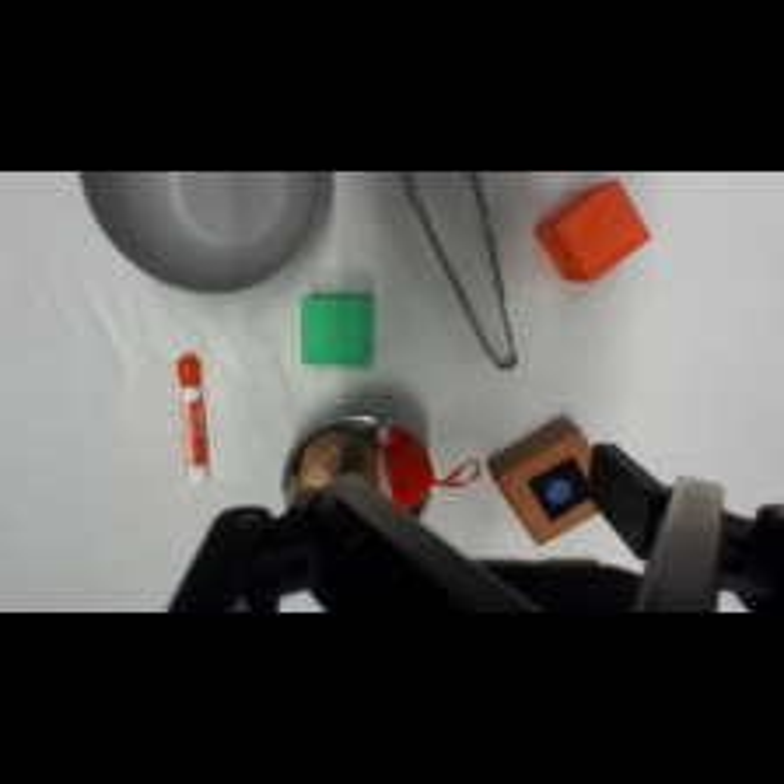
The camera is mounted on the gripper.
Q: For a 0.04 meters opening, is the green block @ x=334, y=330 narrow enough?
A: No
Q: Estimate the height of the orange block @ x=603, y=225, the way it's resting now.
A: I'd say 0.051 meters.
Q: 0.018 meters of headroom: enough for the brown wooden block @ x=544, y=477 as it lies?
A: No
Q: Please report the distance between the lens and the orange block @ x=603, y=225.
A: Its depth is about 0.328 meters.
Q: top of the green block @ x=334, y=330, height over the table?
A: Its top is 0.050 meters up.
